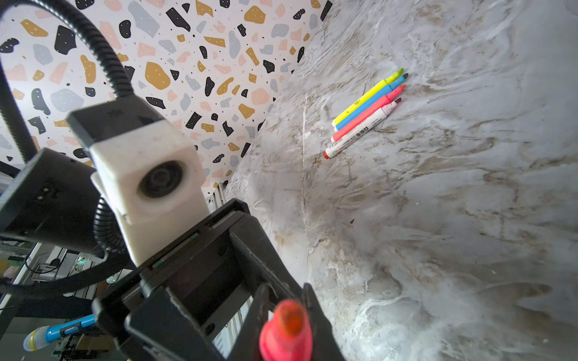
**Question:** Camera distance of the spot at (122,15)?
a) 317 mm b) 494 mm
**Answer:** b

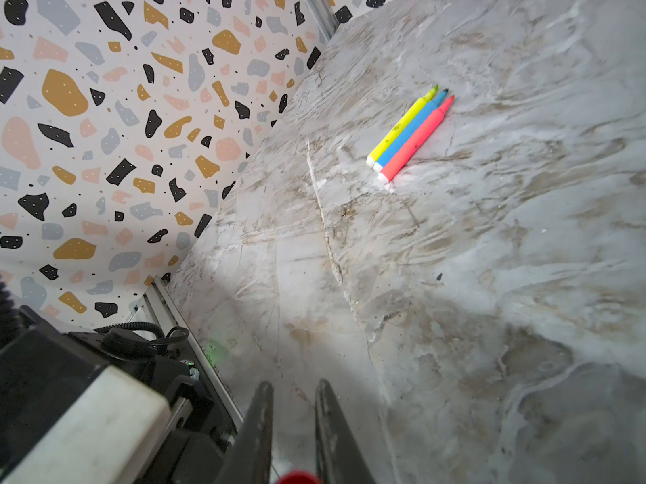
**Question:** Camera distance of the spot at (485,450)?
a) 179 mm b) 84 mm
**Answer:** a

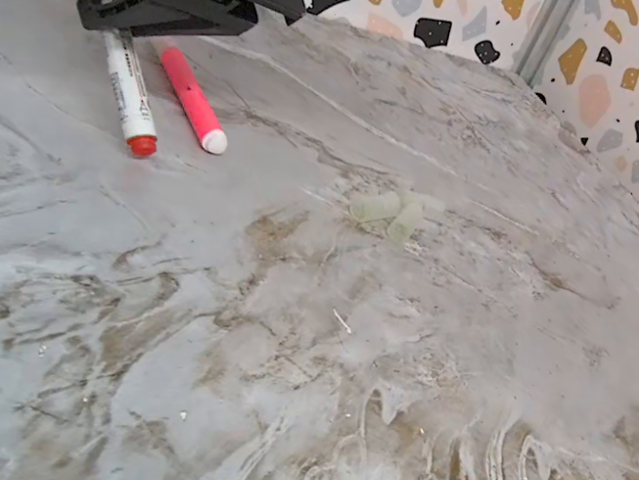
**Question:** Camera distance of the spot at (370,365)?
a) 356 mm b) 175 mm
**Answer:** a

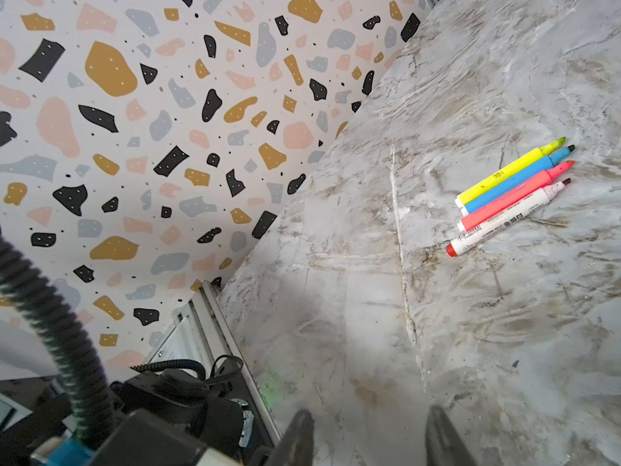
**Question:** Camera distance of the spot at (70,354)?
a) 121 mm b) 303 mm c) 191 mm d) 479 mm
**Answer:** a

